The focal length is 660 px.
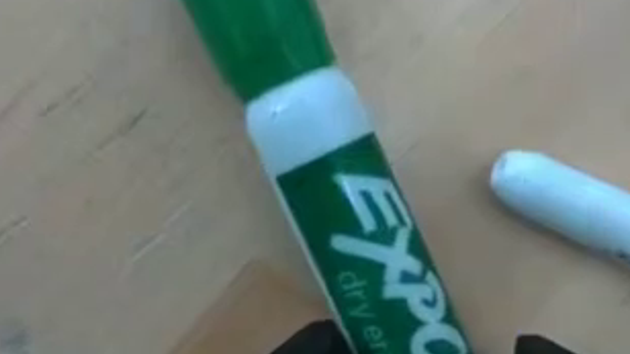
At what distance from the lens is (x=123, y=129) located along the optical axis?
0.330ft

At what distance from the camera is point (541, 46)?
11.1 cm

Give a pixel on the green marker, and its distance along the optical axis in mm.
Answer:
[340, 271], 89 mm

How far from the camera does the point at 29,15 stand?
0.099 m

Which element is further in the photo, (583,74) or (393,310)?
(583,74)

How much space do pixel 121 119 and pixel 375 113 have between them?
3.8 cm

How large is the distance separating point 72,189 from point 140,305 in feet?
0.065

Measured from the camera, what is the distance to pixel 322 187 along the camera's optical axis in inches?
3.48

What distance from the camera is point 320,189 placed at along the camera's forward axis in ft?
0.291

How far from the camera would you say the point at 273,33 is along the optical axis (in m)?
0.089

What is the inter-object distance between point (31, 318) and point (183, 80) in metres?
0.041

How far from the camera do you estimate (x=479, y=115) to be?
10.9 centimetres

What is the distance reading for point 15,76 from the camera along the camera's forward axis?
0.099 metres

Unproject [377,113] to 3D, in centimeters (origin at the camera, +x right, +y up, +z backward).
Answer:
(1.0, 1.0, -10.6)

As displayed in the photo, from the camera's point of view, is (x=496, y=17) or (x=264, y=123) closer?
(x=264, y=123)

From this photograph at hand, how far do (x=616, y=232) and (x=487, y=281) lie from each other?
0.073 ft

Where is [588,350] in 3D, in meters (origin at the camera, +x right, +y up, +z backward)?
(0.048, -0.031, -0.112)
